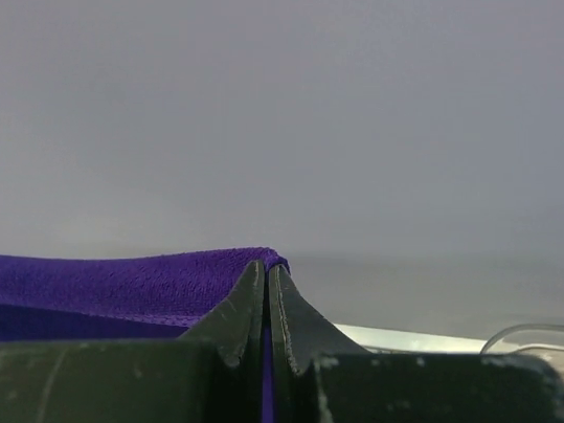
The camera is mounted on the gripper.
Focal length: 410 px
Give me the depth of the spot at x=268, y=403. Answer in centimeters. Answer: 10.5
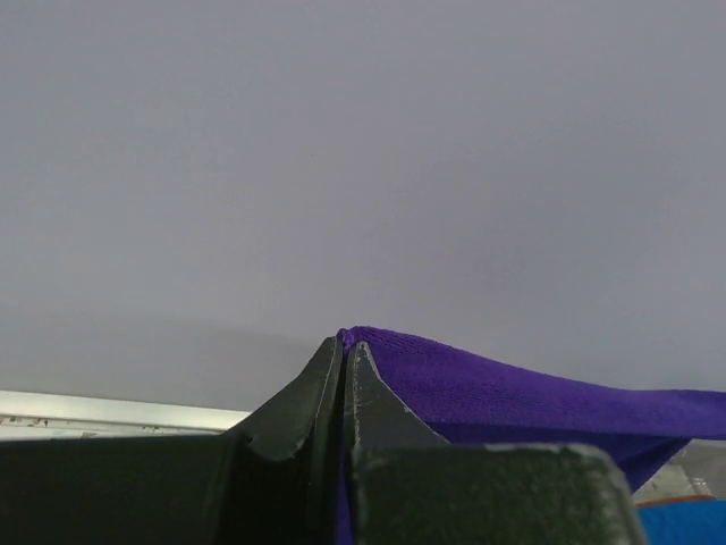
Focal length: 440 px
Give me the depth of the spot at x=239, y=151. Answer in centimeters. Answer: 22.0
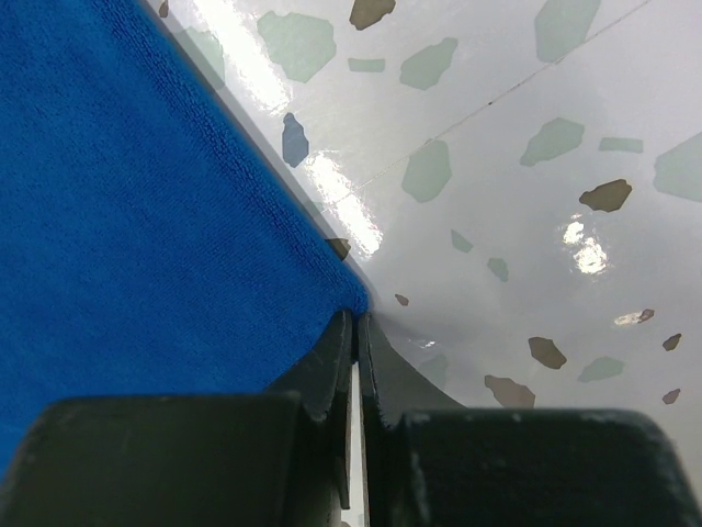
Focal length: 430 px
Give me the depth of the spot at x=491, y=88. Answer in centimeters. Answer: 11.5
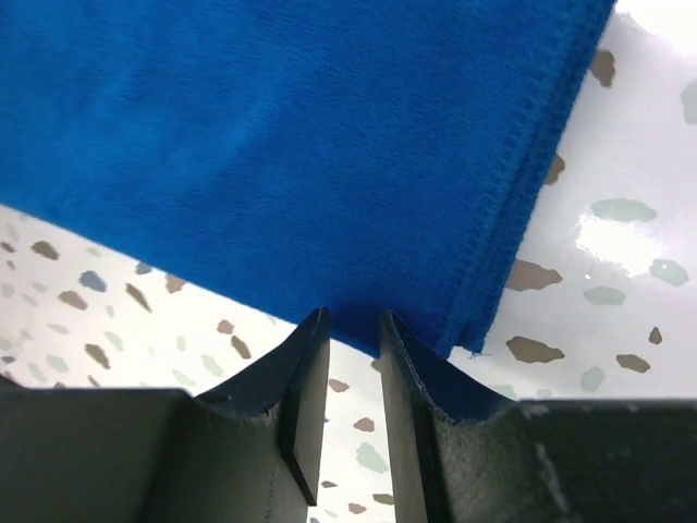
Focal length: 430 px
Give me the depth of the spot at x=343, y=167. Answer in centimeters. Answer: 13.8
